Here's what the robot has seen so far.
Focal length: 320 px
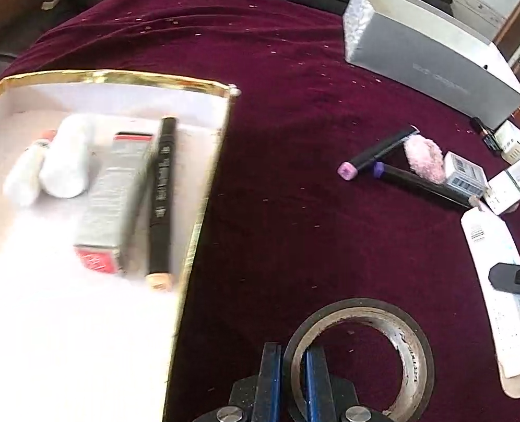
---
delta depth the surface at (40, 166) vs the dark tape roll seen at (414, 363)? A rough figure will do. 85 millimeters
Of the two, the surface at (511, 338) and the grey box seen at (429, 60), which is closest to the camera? the surface at (511, 338)
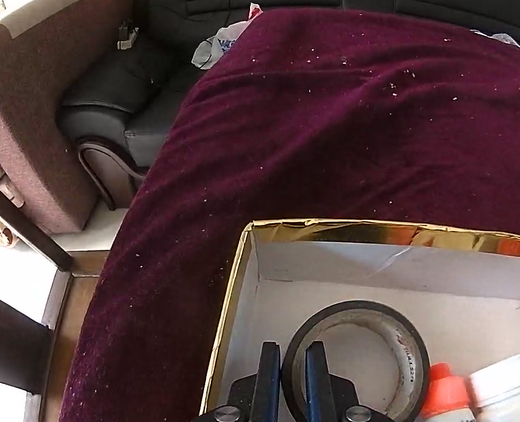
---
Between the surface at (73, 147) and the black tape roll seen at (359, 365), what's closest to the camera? the black tape roll seen at (359, 365)
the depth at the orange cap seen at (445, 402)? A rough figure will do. 88 millimeters
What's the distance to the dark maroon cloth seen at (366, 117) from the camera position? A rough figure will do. 214 millimeters
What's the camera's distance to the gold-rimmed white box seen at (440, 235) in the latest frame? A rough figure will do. 119 millimeters
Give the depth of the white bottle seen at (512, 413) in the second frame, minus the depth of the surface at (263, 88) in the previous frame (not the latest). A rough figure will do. -254 millimeters
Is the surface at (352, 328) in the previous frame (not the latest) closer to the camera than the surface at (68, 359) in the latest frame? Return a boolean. true
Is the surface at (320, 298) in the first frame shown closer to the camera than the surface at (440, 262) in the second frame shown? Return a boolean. false
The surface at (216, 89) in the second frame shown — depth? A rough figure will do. 265 millimeters
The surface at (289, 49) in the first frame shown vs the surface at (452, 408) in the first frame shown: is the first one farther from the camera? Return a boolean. true
